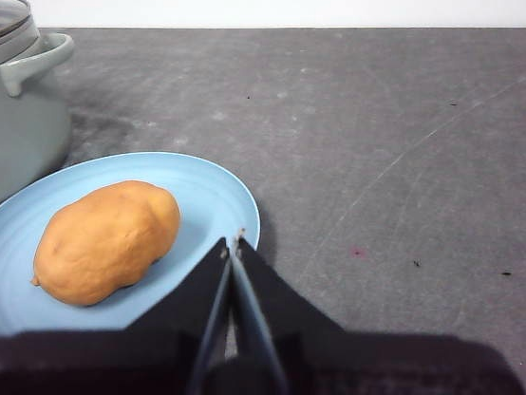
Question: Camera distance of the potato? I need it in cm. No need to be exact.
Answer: 25

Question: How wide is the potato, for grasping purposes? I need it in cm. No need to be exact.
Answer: 6

